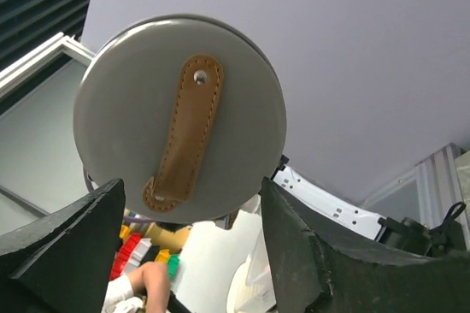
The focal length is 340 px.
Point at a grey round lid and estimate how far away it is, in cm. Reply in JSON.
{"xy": [125, 101], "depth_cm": 15.9}
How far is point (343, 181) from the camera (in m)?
0.888
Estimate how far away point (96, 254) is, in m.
0.112
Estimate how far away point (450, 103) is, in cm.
64.8
